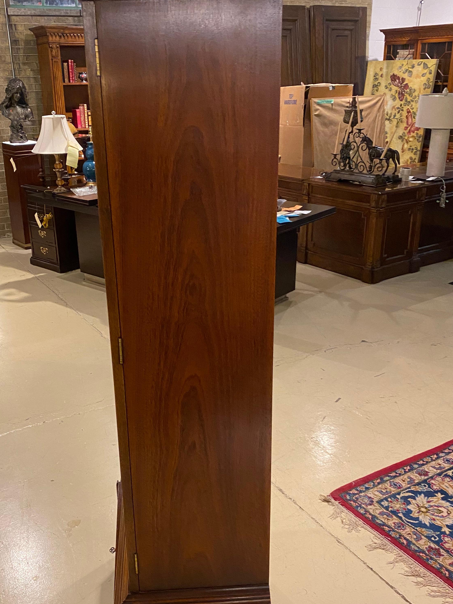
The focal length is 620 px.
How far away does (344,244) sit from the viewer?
18.8ft

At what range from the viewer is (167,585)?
4.60 feet

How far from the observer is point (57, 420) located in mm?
3341

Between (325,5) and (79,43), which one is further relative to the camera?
(325,5)

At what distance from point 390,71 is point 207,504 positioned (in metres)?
7.90

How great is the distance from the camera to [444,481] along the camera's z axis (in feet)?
9.32

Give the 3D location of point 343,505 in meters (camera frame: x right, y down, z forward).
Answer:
(0.51, 0.89, 2.68)

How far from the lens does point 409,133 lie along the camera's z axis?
25.9 ft

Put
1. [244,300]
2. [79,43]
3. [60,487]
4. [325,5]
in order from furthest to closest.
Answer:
[325,5]
[79,43]
[60,487]
[244,300]

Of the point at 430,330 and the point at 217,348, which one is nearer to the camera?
the point at 217,348

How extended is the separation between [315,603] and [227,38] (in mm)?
1882

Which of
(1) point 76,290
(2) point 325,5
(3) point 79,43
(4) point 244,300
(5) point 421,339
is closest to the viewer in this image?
(4) point 244,300

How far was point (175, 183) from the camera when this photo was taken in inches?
45.6

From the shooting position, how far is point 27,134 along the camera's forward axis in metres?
7.14

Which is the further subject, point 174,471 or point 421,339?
point 421,339

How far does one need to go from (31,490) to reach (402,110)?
7012 mm

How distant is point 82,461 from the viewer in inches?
118

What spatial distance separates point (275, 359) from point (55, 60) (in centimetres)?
452

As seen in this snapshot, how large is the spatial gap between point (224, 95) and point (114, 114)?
7.8 inches

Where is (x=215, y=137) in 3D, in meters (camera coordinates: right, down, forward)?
(-0.02, -0.30, 1.14)

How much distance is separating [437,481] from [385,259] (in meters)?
3.01

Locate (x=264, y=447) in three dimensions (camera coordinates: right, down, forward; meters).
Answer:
(0.08, 0.32, 1.34)

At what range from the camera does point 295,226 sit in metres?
4.57
